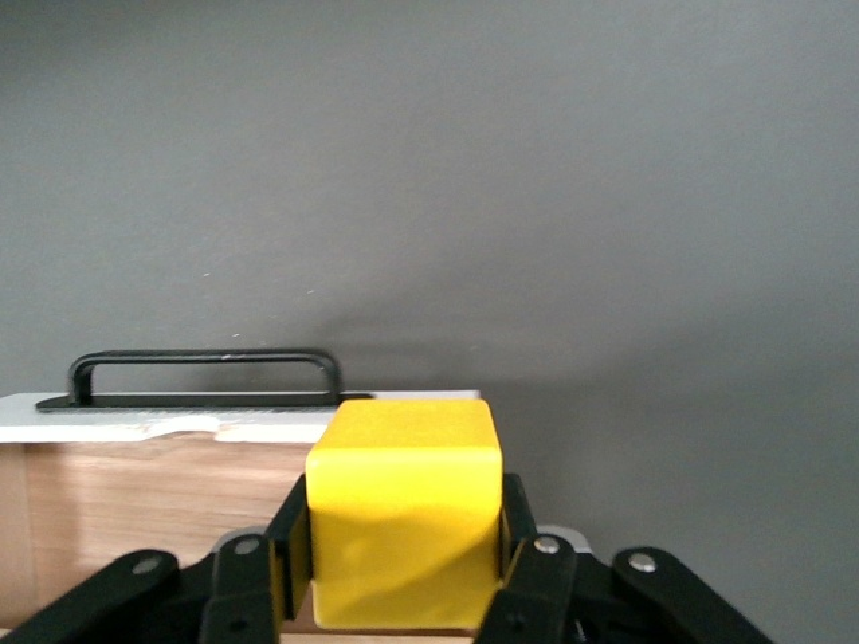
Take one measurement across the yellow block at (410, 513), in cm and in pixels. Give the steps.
True size ≈ 4.7 cm
Edges: (310, 513), (498, 513)
Size in the image = 498 - 310 = 188 px
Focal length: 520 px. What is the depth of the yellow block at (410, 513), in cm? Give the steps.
Distance from the camera = focal length · true size / size in the image = 520 · 4.7 / 188 = 13.0 cm
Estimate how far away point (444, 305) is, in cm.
44.4
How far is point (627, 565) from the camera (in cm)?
10.6
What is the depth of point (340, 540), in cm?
12.9
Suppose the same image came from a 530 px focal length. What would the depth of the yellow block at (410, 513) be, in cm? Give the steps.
Distance from the camera = focal length · true size / size in the image = 530 · 4.7 / 188 = 13.2 cm
